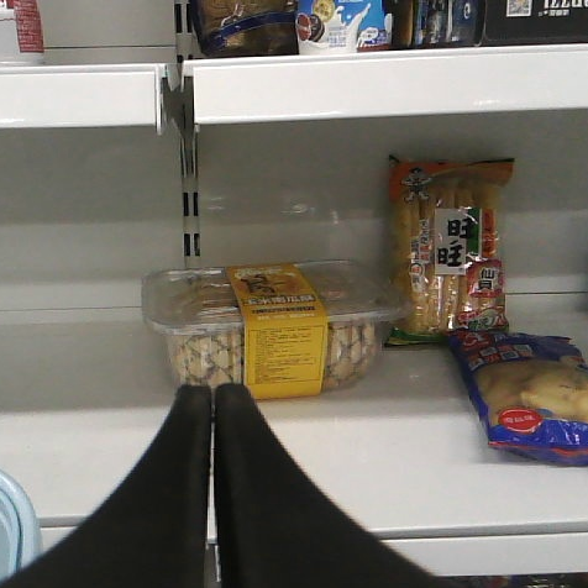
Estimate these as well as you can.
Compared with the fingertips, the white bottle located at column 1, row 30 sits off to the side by 5.2in to the left.
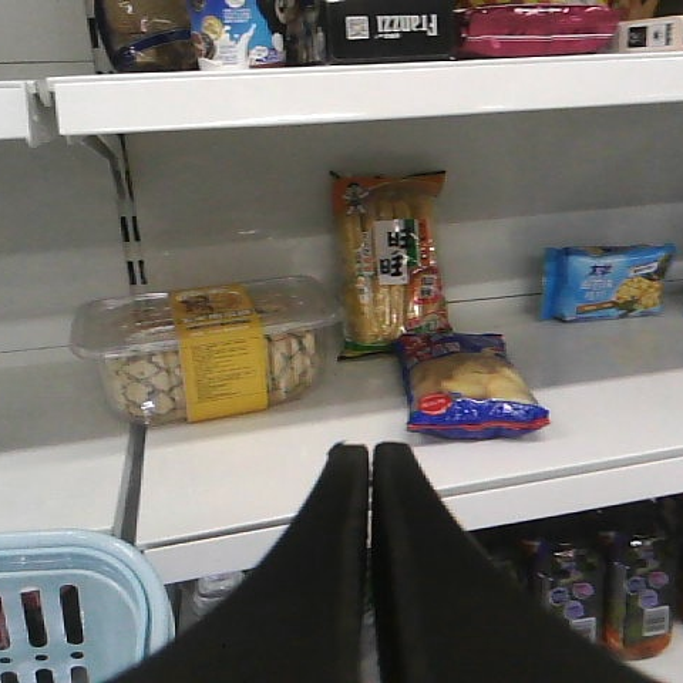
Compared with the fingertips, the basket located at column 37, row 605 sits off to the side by 5.9in to the left.
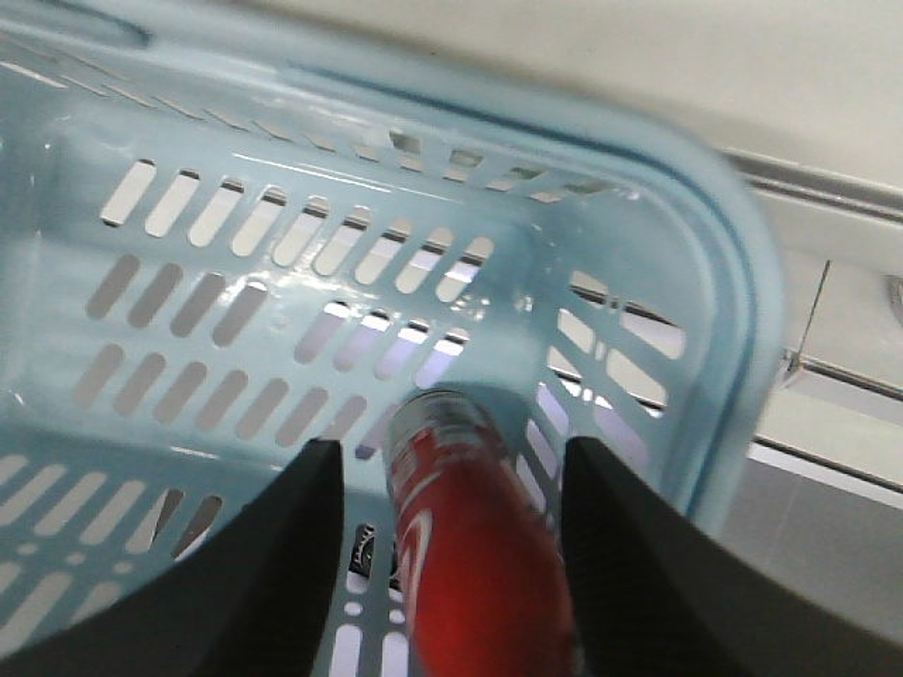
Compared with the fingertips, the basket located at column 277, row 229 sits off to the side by 2.8in to the left.
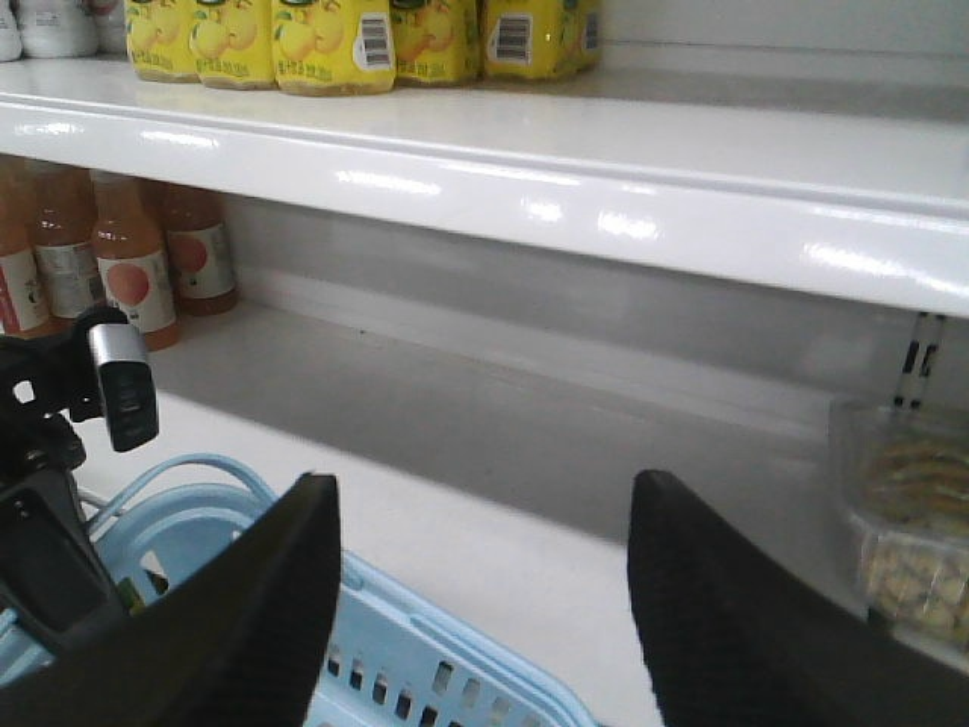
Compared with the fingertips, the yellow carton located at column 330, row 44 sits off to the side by 3.1in to the left.
